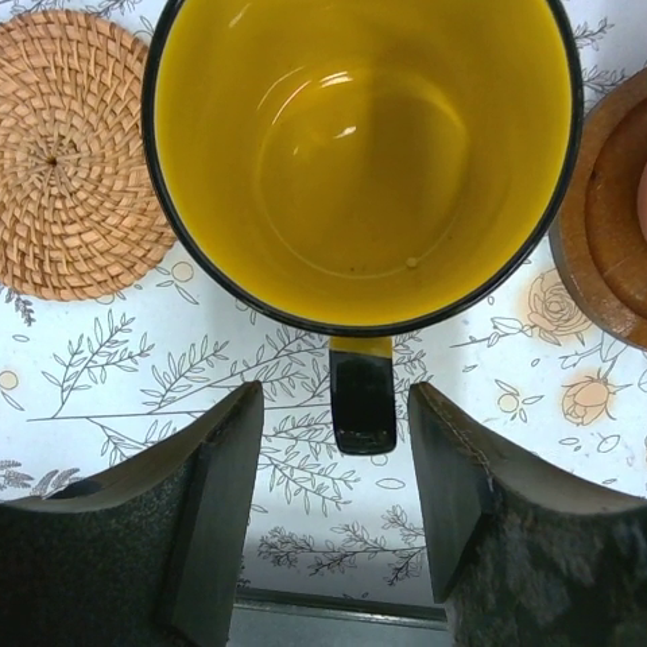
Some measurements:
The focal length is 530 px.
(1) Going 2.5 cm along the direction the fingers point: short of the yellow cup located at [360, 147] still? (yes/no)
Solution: yes
